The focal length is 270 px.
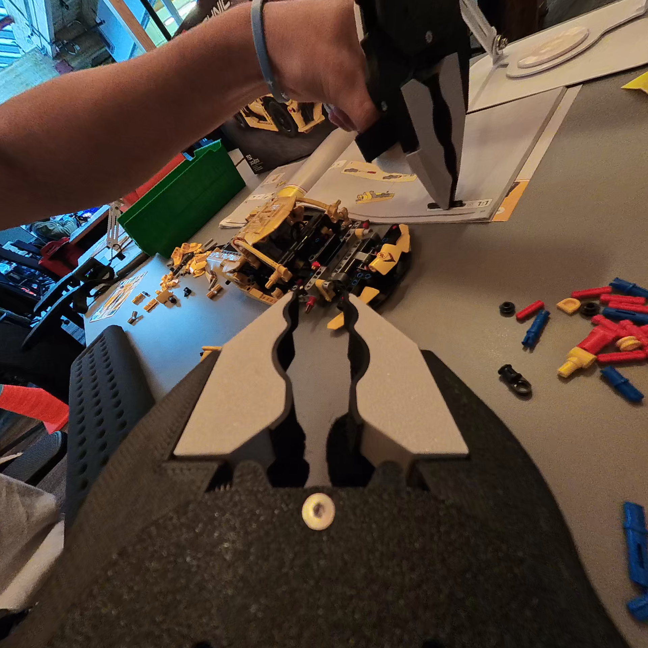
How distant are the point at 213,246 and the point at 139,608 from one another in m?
0.542

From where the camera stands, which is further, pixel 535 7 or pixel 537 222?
pixel 535 7

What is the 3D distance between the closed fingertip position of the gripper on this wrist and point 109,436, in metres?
0.264

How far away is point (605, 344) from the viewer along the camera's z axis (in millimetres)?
129

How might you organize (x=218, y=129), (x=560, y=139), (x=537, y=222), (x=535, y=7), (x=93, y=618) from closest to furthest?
(x=93, y=618) < (x=537, y=222) < (x=560, y=139) < (x=218, y=129) < (x=535, y=7)

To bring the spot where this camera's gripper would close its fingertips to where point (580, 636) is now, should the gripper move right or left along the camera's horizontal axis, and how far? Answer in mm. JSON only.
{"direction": "right", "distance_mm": 36}

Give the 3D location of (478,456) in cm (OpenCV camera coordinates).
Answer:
(3.5, 3.0, 6.2)

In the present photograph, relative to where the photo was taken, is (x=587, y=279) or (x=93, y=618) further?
(x=587, y=279)

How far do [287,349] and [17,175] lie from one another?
12.43 inches

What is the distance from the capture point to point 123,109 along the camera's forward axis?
0.225 m

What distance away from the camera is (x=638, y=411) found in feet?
0.373

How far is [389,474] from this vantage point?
0.191 feet

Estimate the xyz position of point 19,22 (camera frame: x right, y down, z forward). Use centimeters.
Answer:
(-490.5, -485.6, 437.8)

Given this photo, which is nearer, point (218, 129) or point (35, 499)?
point (35, 499)

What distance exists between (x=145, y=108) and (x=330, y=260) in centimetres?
19.9

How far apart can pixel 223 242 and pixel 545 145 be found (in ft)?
1.515

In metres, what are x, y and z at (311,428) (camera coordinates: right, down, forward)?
(-0.009, 0.071, 0.185)

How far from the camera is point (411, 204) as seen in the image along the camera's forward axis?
280 mm

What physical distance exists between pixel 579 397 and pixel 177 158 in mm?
1325

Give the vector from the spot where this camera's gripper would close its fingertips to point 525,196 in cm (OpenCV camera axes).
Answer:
(15.9, -8.5, 6.1)

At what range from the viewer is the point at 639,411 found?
11.4cm

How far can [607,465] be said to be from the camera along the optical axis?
109mm

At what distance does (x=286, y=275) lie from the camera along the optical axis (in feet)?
0.804

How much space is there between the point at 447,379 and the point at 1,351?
53.83 inches

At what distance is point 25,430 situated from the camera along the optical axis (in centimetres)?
232.4

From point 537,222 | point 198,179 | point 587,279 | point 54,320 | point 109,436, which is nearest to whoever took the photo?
point 587,279

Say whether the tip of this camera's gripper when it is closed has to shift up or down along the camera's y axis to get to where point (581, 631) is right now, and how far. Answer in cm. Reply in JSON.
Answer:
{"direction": "down", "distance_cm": 6.0}
